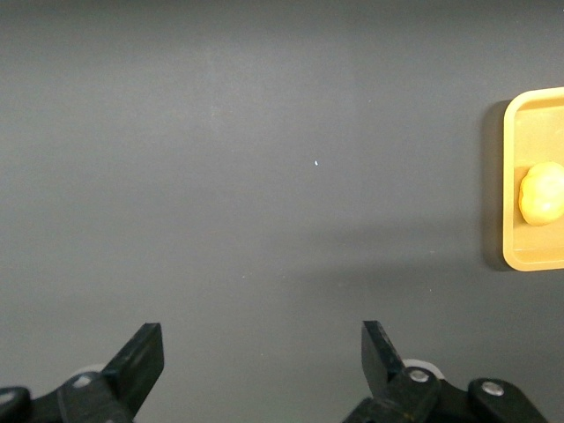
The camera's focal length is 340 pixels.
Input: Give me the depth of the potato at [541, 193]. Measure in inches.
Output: About 18.6 inches
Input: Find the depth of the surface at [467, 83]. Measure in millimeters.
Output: About 494 millimeters
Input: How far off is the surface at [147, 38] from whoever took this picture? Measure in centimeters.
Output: About 50.3 centimeters
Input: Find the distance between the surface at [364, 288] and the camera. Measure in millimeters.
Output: About 557 millimeters
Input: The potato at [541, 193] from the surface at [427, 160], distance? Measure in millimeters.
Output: About 157 millimeters
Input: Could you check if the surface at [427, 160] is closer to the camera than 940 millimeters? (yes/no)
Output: Yes
